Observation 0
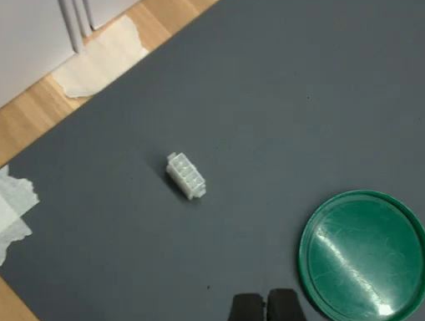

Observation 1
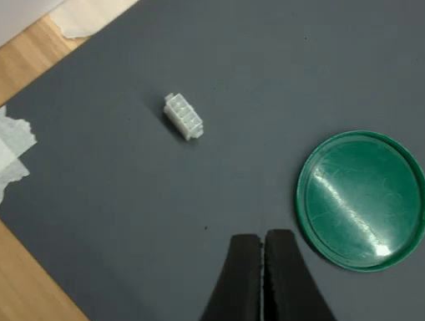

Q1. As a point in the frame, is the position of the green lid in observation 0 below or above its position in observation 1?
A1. Below.

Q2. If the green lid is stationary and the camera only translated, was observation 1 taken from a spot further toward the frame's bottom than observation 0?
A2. Yes.

